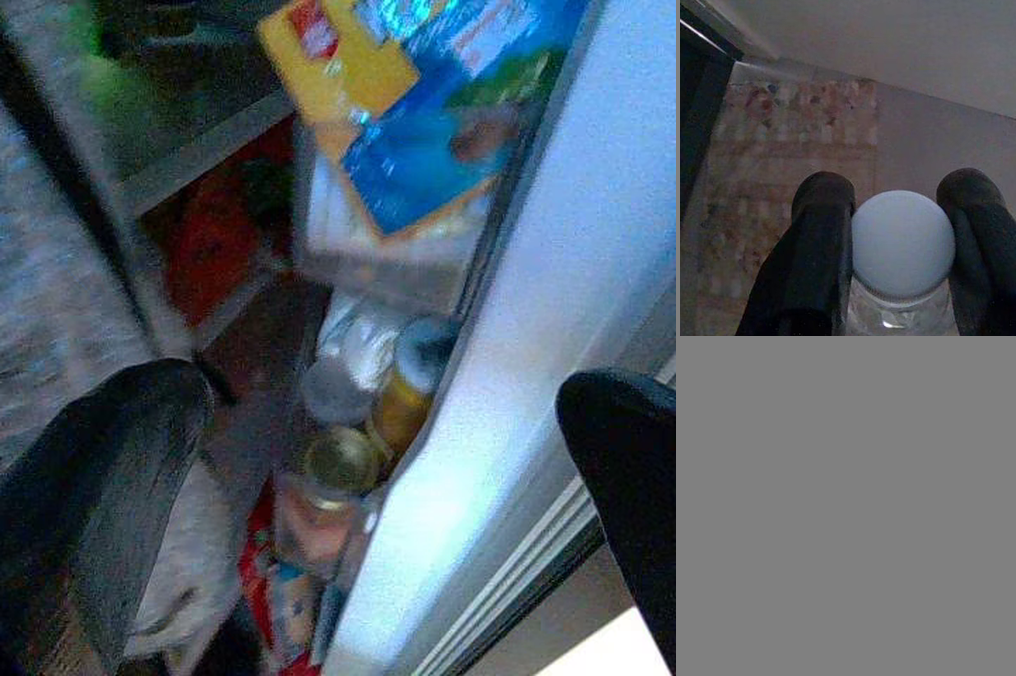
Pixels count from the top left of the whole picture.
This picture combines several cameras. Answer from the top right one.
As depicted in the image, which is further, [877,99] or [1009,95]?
[877,99]

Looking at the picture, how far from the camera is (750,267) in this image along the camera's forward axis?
733 mm

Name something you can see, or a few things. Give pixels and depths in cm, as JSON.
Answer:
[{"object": "pale blue round cap", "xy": [902, 246], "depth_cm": 7.6}]

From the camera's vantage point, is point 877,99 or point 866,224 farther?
point 877,99

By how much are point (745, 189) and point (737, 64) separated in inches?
11.41

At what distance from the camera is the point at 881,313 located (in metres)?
0.09

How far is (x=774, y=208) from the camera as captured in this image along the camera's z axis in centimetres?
72.8

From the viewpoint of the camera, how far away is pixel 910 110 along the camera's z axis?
2.183 feet

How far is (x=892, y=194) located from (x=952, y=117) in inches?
23.39

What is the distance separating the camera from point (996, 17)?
0.33 meters

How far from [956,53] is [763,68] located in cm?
47.8

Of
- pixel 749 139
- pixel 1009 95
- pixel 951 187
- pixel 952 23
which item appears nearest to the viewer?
pixel 951 187

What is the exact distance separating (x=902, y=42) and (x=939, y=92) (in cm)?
18.7

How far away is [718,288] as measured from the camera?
74.9 centimetres

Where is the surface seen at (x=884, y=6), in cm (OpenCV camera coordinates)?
(4.2, -18.6, 38.3)

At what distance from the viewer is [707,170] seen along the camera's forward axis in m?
0.78

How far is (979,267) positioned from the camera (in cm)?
6.1

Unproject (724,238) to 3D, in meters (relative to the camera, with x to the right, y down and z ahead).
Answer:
(-0.272, 0.157, 0.756)
